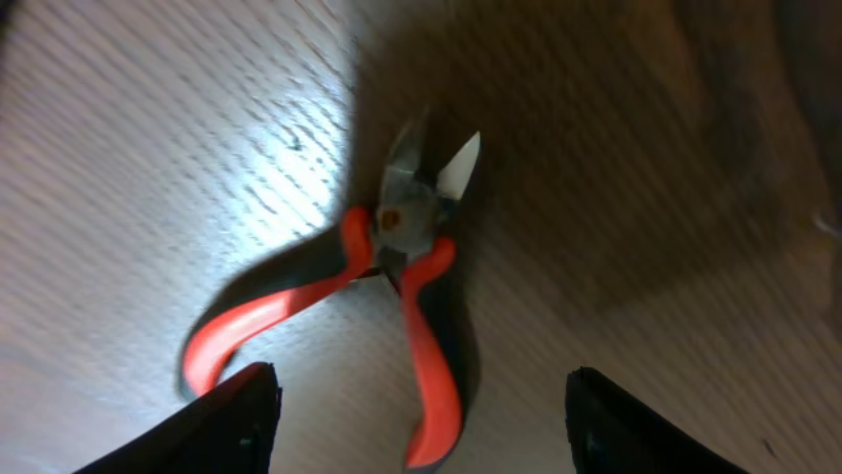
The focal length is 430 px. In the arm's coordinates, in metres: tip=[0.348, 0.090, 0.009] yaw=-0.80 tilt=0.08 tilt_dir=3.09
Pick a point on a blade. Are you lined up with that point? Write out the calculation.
Blade: pixel (454, 177)
Going straight down, the gripper lands at: (421, 357)
Error right in the picture ≈ 0.006 m
Error up in the picture ≈ 0.045 m
Picture right, in the arm's axes = (cos(yaw), sin(yaw)) = (cos(-0.80), sin(-0.80)) = (0.697, -0.717)
Picture up, in the arm's axes = (-sin(yaw), cos(yaw)) = (0.717, 0.697)
Move = error right · picture right + error up · picture up = 0.006 · (0.697, -0.717) + 0.045 · (0.717, 0.697) = (0.036, 0.027) m
New position = tip + move = (0.348, 0.090) + (0.036, 0.027) = (0.384, 0.117) m
Distance to move = √(0.036² + 0.027²) = 0.045 m
Lined up (within 0.02 m)? 0.045 ≥ 0.02, so no
